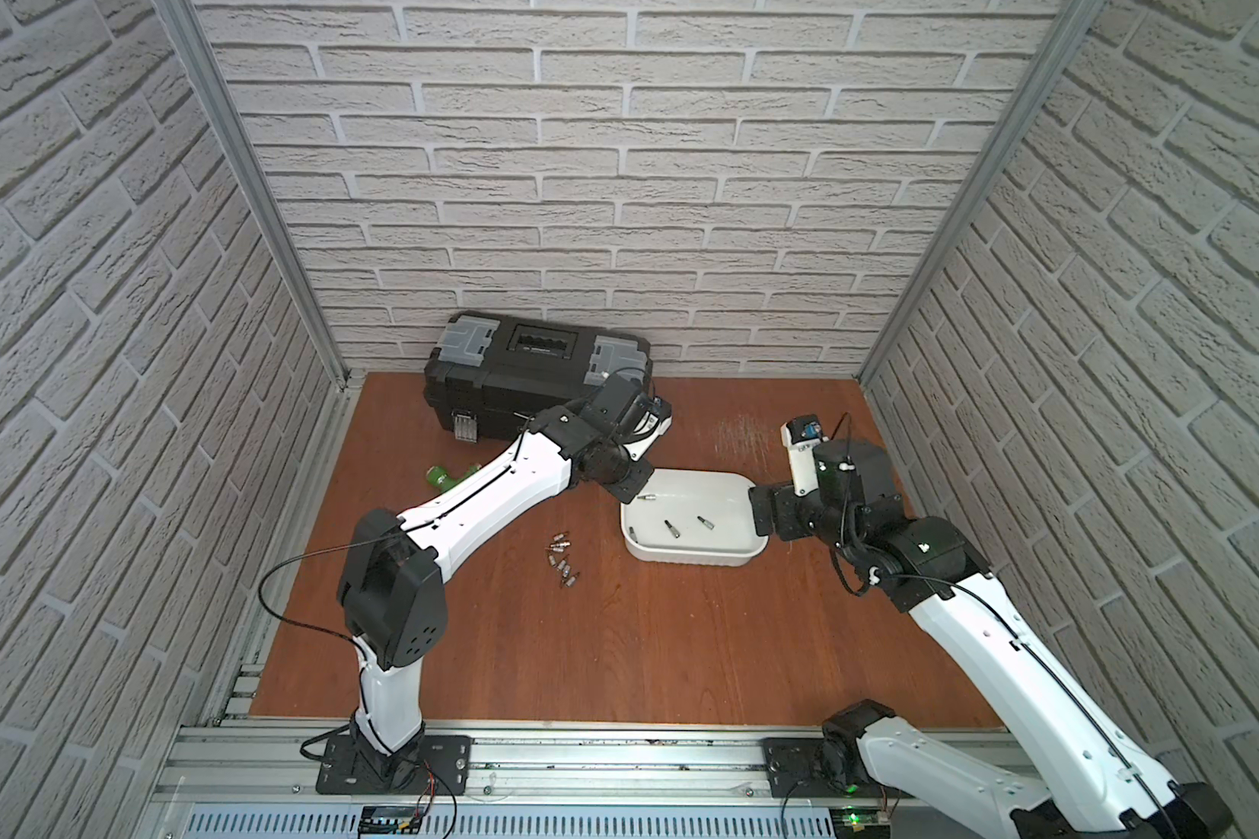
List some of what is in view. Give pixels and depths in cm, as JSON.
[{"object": "aluminium front rail", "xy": [558, 786], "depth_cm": 74.1}]
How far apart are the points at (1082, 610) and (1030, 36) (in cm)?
78.7
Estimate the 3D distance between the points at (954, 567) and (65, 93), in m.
0.991
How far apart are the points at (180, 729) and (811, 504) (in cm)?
91.1
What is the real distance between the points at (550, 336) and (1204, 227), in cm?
85.0
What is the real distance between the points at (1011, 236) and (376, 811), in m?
1.244
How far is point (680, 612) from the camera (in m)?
0.900
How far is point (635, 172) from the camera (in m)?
0.914
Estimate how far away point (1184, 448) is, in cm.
60.6
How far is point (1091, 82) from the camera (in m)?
0.724
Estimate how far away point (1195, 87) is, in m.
0.597
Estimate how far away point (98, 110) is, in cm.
62.2
